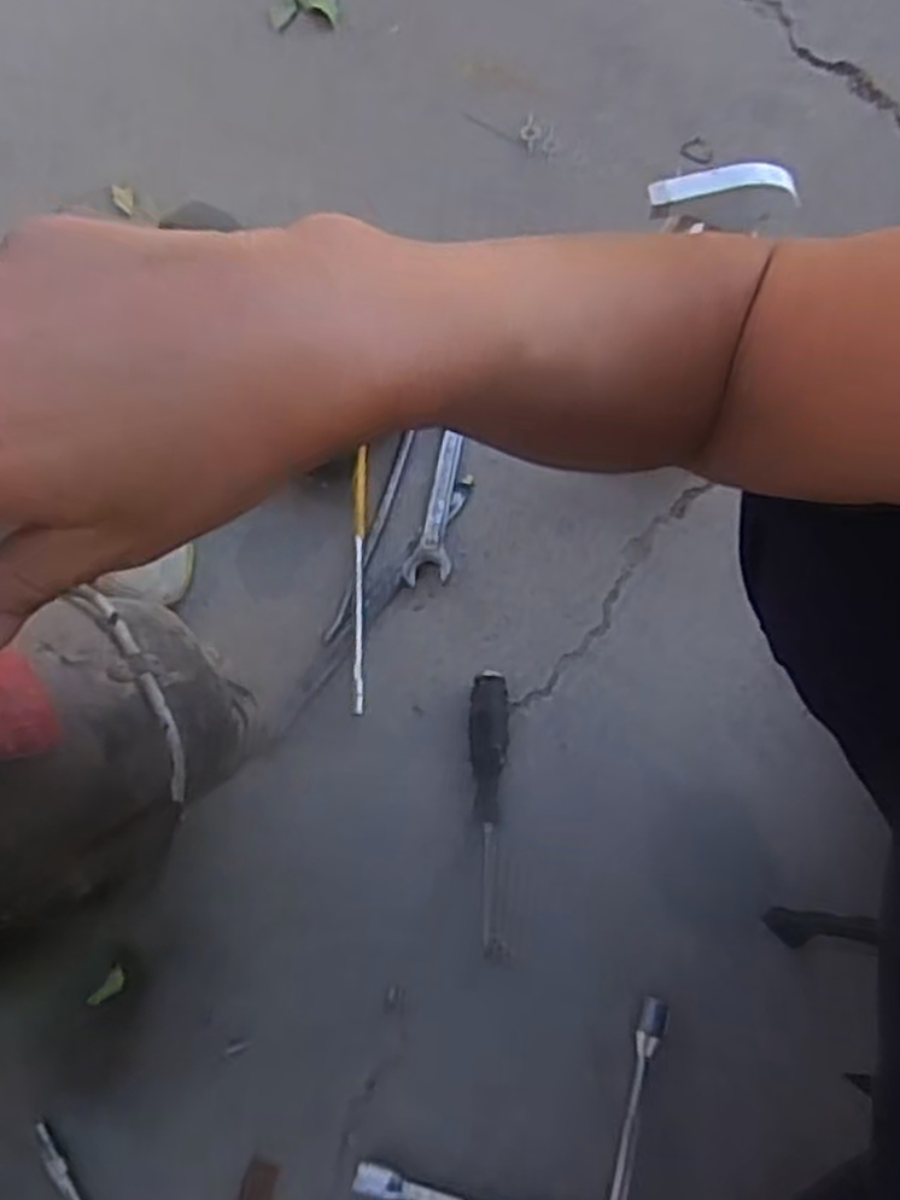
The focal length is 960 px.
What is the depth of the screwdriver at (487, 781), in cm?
73.5
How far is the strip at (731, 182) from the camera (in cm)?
55.2
